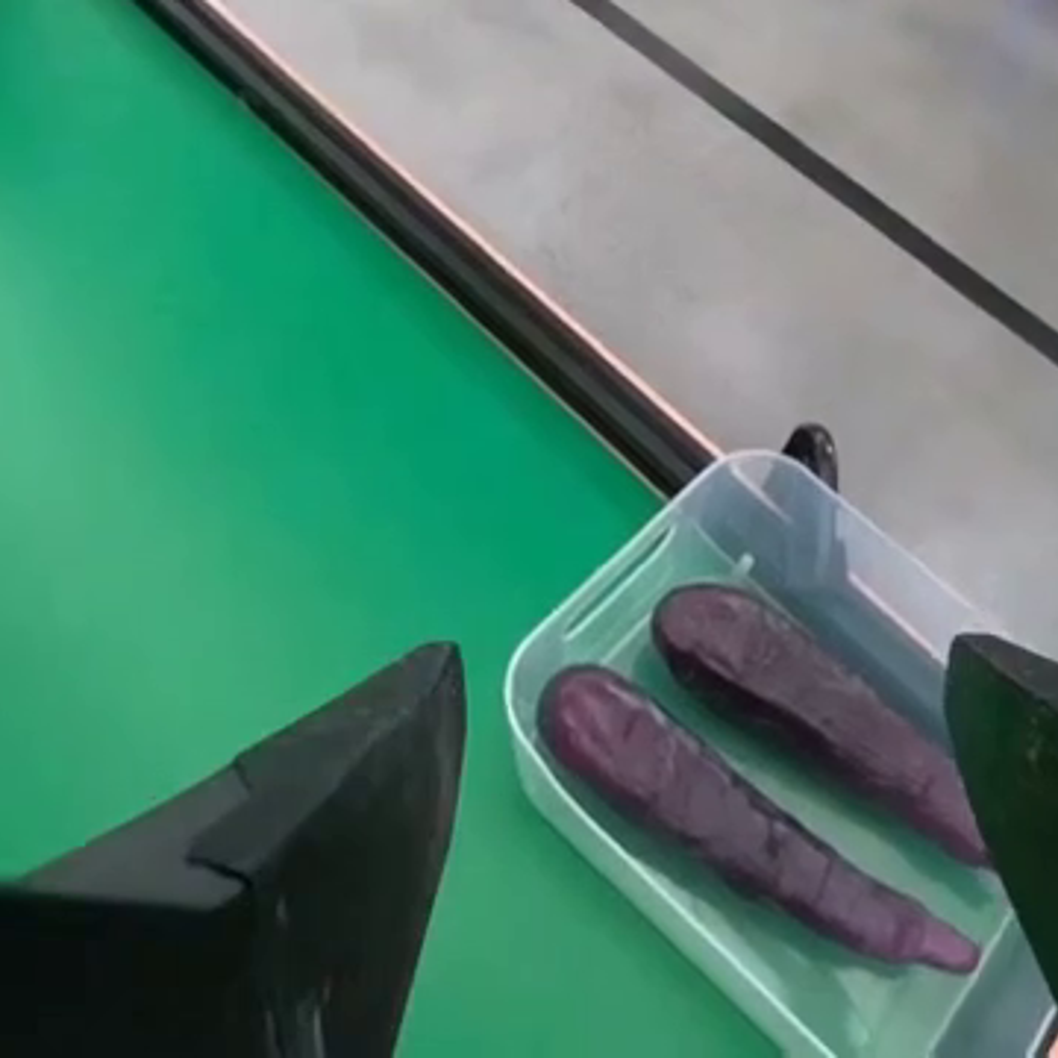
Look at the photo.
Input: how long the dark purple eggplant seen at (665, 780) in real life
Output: I make the dark purple eggplant seen at (665, 780) about 149 mm.
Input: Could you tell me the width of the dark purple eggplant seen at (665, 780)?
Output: Somewhere near 30 mm.
